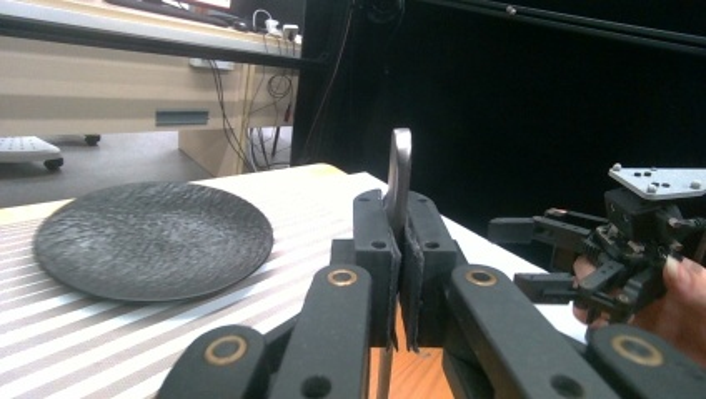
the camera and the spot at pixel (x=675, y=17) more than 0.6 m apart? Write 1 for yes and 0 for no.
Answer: 1
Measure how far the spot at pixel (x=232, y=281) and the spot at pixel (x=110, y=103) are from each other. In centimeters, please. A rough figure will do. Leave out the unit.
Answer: 126
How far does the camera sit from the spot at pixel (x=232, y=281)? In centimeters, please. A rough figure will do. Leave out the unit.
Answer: 32
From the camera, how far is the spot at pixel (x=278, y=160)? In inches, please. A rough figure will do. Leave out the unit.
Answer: 77
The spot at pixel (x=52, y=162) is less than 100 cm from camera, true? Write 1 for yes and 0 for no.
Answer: 0
